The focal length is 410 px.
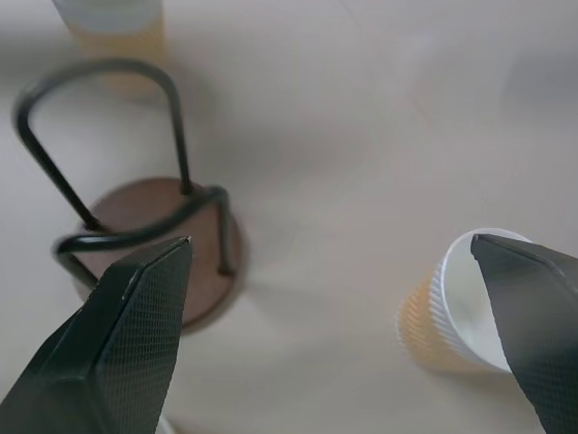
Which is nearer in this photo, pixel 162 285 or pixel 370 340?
pixel 162 285

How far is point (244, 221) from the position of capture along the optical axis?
0.296m

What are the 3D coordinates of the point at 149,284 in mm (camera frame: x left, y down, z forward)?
(25, 12, 75)

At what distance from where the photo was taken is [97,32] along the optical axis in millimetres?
258

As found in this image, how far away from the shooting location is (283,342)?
26.4cm

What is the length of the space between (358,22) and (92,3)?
0.867 ft

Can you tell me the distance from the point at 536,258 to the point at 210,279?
22.0 cm

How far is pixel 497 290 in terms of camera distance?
0.293ft

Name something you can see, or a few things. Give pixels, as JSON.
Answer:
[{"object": "cup", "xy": [465, 304]}]

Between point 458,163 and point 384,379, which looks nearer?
point 384,379

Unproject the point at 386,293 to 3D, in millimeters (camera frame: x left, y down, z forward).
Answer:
(-69, 54, 291)

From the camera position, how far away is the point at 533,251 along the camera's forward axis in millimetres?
81

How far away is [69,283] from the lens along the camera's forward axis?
0.863ft

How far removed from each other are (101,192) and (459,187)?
0.282 meters

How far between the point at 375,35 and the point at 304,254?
0.257 meters

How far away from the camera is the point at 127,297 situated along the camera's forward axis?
68mm

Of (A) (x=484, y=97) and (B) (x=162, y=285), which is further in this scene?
(A) (x=484, y=97)

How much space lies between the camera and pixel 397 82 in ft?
1.271
